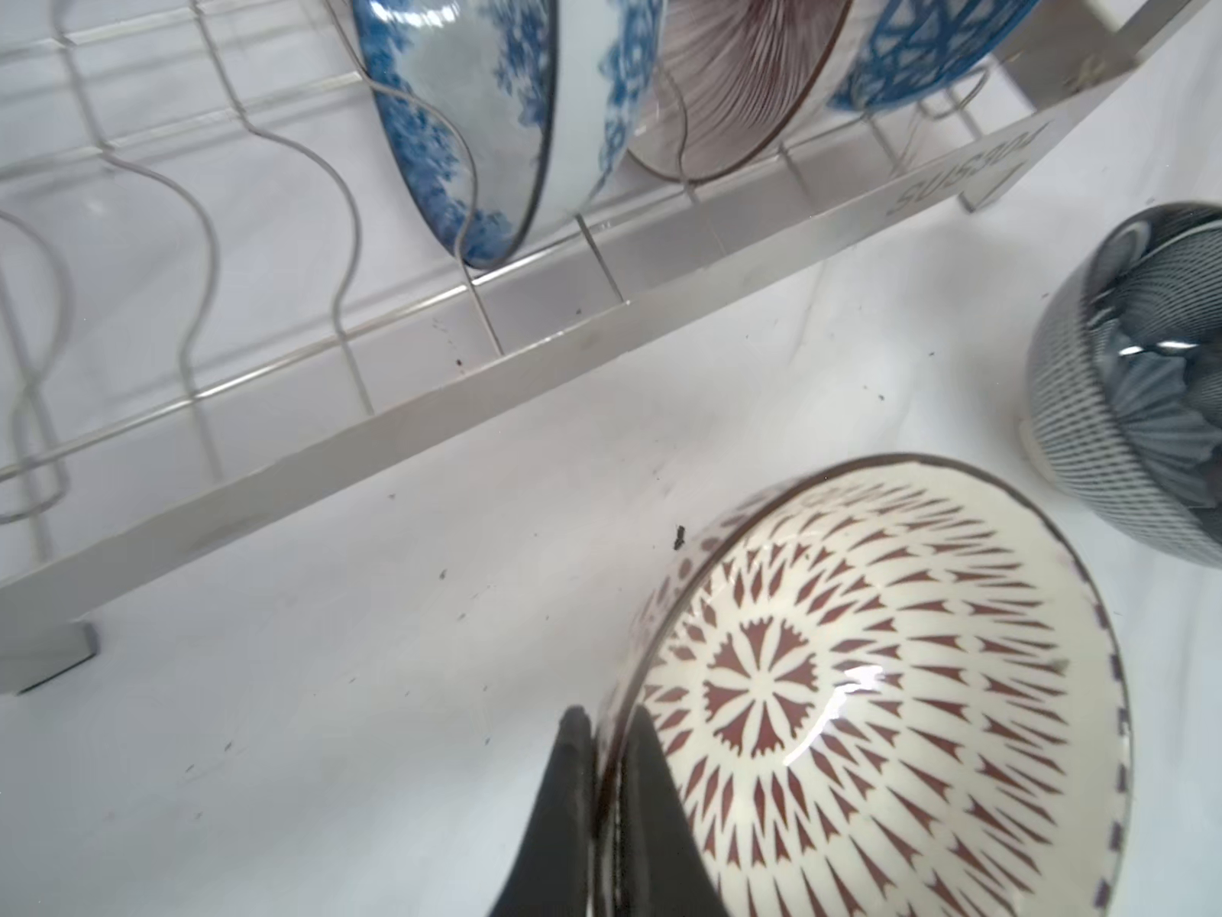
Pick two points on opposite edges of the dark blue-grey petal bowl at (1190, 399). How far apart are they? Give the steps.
True span ≈ 10.9 cm
Edge pixels: (1185, 201), (1185, 559)
Span in pixels = 559 - 201 = 358 px
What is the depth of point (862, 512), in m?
0.11
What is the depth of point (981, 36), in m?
0.15
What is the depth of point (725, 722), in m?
0.12
